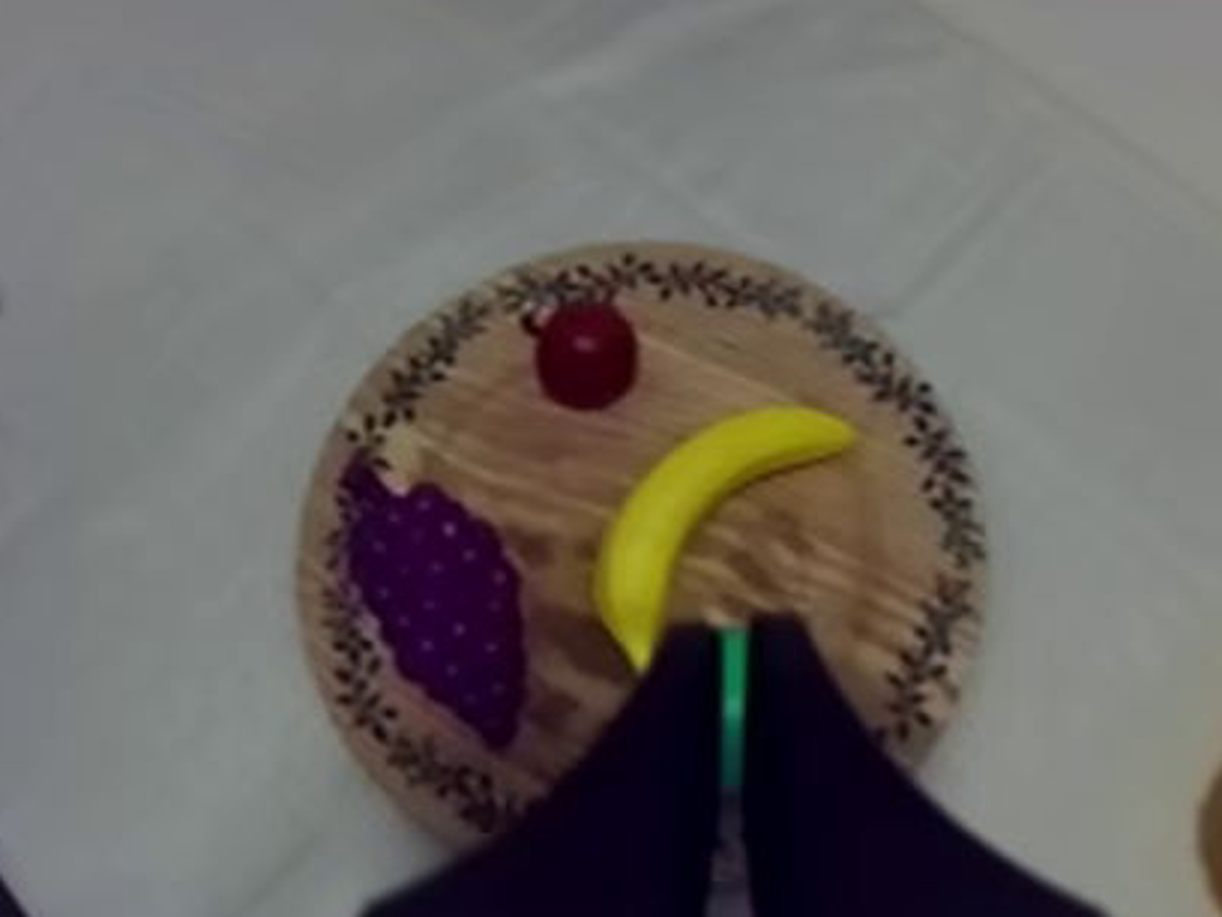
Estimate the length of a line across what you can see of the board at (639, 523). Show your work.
Real span ≈ 30.8 cm
Edge pixels: (299, 584), (968, 464)
Span in the image = √((968 - 299)² + (584 - 464)²) = 680 px
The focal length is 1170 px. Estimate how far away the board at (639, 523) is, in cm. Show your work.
Distance = focal length · real span / span in the image = 1170 · 30.8 / 680 = 53.0 cm
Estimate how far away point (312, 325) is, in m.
0.54
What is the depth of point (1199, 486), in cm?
55.1
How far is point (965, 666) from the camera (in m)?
0.49
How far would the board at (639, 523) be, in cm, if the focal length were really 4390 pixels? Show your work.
Distance = focal length · real span / span in the image = 4390 · 30.8 / 680 = 198.8 cm
